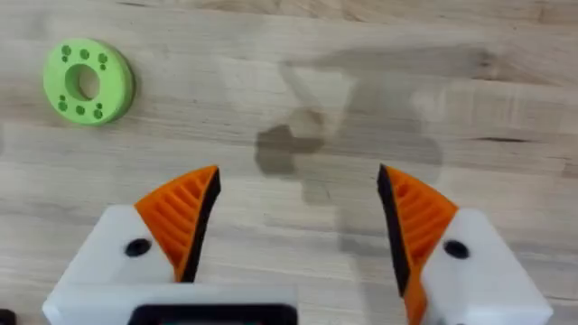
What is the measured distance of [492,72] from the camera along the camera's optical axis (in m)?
0.332

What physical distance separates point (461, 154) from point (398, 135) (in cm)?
7.0

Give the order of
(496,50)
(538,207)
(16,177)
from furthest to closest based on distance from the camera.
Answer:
(16,177), (538,207), (496,50)

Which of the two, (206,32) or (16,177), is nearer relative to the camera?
(206,32)

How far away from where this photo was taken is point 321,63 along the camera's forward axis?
34.2 cm

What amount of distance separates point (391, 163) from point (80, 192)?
359mm

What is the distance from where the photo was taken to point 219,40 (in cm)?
34.4

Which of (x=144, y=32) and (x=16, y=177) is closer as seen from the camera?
(x=144, y=32)

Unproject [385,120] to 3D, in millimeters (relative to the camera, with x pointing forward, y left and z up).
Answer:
(348, -97, 40)

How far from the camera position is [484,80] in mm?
334

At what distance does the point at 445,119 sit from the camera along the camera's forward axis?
344 mm

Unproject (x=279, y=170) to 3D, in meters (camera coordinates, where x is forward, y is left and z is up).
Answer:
(0.366, 0.015, -0.013)

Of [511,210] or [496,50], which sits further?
[511,210]

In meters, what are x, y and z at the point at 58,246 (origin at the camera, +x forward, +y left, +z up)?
(0.403, 0.287, -0.109)

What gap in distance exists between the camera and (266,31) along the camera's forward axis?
1.112 feet

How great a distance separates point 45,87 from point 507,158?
1.610 ft

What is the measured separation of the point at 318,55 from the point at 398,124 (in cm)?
11.1

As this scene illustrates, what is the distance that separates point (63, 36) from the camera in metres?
0.353

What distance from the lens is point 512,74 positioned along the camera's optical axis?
1.088ft

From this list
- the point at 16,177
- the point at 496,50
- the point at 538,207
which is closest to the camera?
the point at 496,50

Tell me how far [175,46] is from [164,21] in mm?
27

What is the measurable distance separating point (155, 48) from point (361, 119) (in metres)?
0.231

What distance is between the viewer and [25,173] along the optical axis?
38.7 centimetres
